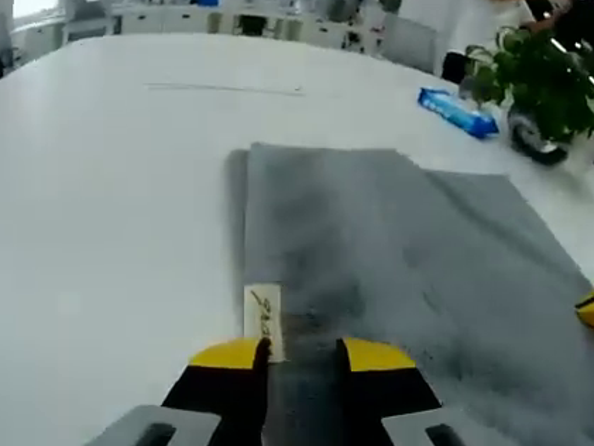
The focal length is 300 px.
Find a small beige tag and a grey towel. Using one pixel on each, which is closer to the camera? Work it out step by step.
Small beige tag: at (263, 295), depth: about 14.7 cm
Grey towel: at (439, 266), depth: about 17.8 cm
Depths: 14.7 < 17.8
Closer to the camera: small beige tag
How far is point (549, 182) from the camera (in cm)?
43.1
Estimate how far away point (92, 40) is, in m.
0.704
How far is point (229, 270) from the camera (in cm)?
16.5
